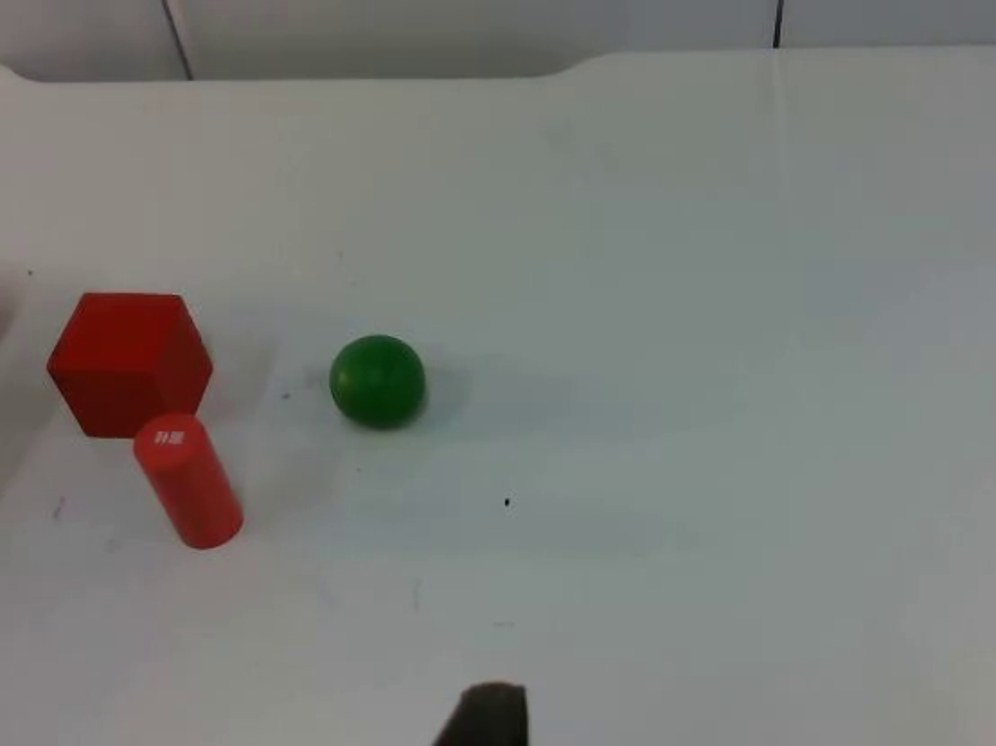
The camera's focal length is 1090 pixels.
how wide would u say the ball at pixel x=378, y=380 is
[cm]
~4.3 cm
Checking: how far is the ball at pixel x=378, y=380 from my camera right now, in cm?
~49.7 cm
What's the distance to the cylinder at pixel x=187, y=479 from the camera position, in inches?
~17.5 in
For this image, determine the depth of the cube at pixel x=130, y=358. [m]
~0.488 m
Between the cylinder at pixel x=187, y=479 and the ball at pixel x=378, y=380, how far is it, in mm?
~96 mm
